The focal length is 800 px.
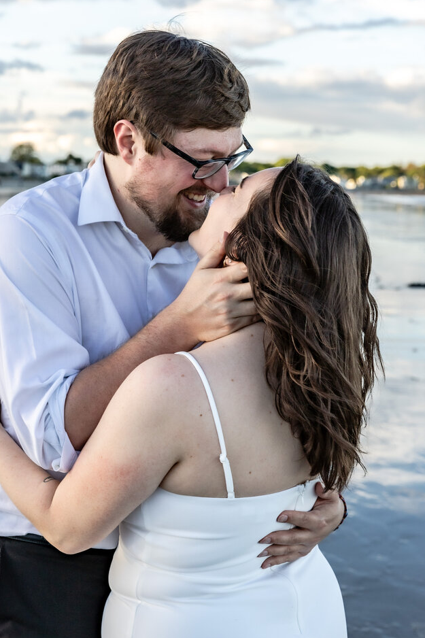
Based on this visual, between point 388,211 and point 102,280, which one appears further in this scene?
point 388,211

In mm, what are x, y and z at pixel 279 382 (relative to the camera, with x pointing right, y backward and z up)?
(159, -1895, -150)

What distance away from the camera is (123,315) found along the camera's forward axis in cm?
256

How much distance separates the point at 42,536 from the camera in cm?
225

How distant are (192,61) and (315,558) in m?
1.54

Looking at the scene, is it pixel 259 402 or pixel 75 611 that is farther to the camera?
pixel 75 611

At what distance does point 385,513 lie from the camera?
5097 mm

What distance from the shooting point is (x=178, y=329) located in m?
2.18

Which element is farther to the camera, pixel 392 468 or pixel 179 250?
pixel 392 468

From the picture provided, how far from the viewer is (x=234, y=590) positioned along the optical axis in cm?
193

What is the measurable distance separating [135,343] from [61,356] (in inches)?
8.0

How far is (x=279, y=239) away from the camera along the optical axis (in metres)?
1.91

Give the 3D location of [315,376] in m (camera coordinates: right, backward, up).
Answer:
(0.24, -1.88, -0.13)

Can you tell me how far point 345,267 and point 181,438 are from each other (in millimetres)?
574

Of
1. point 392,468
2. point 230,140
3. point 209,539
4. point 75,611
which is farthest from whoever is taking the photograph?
point 392,468

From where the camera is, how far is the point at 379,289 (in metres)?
13.8

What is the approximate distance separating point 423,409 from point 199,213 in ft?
16.3

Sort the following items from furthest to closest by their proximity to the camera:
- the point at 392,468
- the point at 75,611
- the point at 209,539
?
1. the point at 392,468
2. the point at 75,611
3. the point at 209,539

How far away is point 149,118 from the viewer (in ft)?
8.36

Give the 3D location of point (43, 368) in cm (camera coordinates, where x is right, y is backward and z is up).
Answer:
(-44, -211, -13)

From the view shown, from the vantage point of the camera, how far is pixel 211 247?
2211 millimetres

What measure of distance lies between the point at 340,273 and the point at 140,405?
0.58m

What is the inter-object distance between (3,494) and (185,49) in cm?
146
